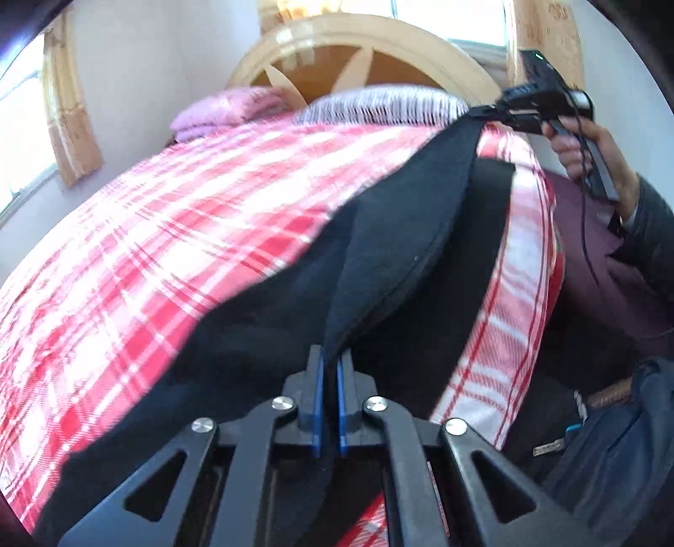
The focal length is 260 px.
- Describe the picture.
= A hand-held gripper lifts part of a black garment lying on a bed with a red-and-white plaid cover, while another gripper's jaws hold it in the foreground.
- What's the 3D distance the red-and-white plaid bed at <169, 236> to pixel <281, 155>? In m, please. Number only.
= 0.322
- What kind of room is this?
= A bedroom
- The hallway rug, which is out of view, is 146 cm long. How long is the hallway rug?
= 146 cm
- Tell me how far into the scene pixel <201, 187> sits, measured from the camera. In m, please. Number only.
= 0.444
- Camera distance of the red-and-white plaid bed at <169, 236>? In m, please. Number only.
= 0.323
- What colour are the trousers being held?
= Black
